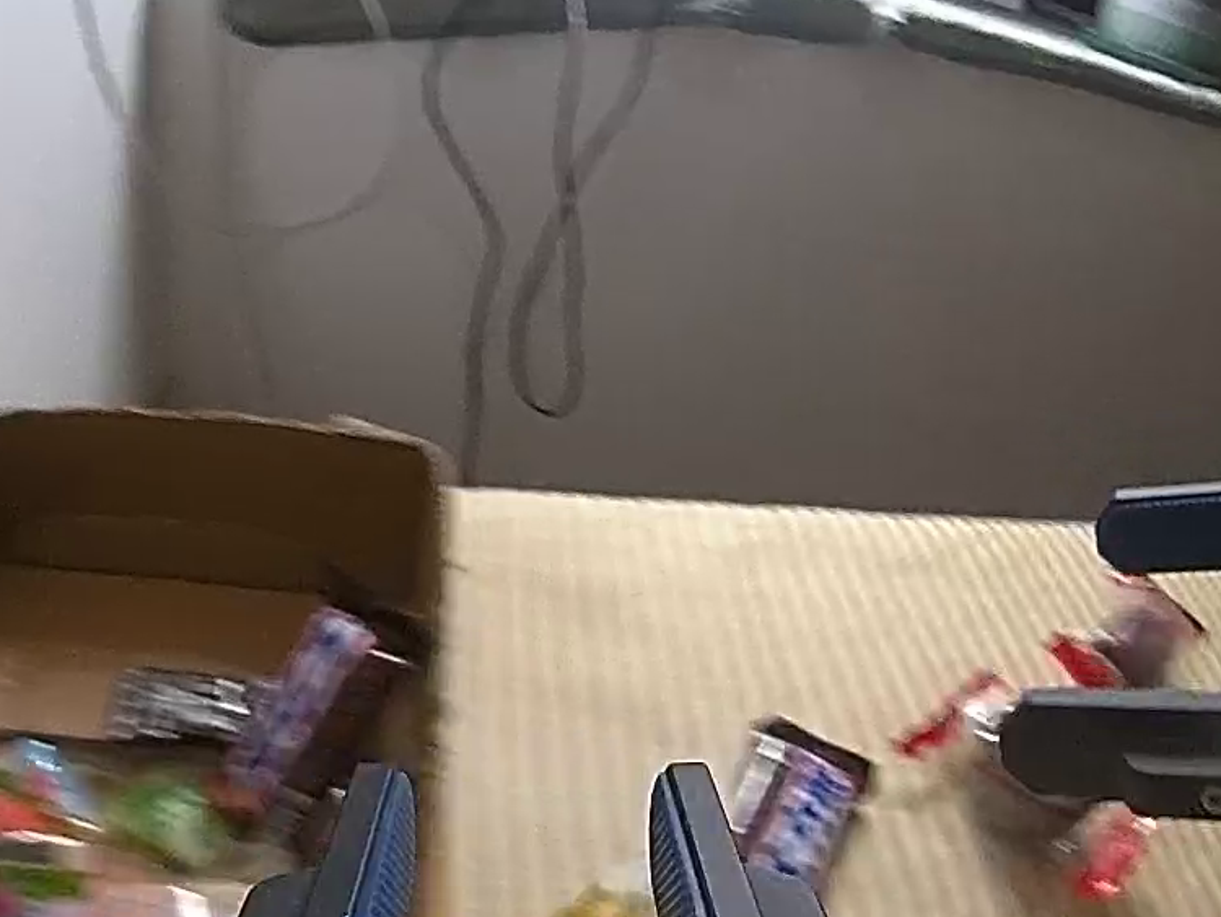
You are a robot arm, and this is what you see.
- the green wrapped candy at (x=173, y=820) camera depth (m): 0.248
